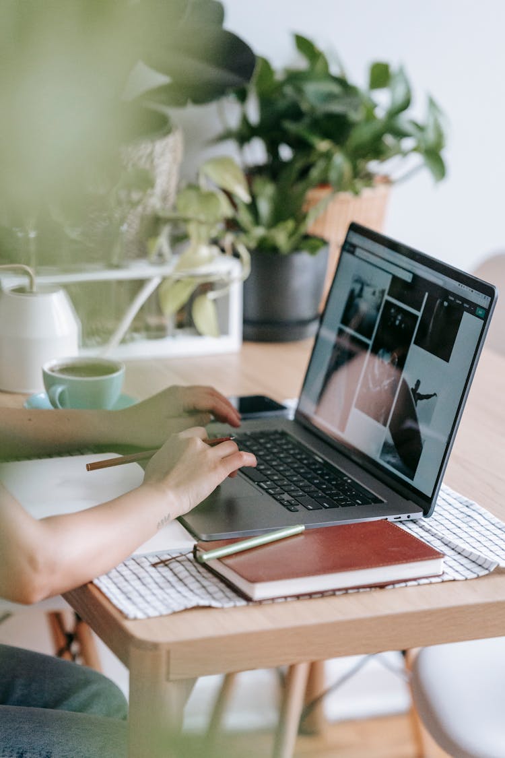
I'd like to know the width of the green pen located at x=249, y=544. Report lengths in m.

0.01 metres.

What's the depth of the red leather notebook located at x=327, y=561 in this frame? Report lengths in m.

1.15 metres.

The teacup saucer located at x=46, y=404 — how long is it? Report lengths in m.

0.12 metres.

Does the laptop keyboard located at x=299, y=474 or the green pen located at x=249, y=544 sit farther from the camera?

The laptop keyboard.

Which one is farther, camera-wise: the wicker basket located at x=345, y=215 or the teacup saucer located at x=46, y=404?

The wicker basket.

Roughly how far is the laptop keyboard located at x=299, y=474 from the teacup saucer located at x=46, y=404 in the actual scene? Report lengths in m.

0.33 metres.

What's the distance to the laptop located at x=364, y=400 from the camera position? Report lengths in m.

1.39 metres.

